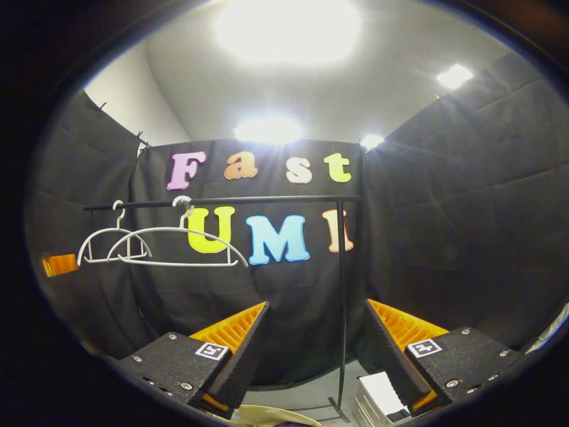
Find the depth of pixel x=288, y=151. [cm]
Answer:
around 129.1 cm
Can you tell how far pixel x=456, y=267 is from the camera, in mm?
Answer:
around 457 mm
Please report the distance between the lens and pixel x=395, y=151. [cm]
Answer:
around 90.5 cm
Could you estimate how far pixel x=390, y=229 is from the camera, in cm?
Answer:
around 90.5 cm
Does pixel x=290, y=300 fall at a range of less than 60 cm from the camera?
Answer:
no
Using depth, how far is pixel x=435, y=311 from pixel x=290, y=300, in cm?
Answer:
around 73.2 cm
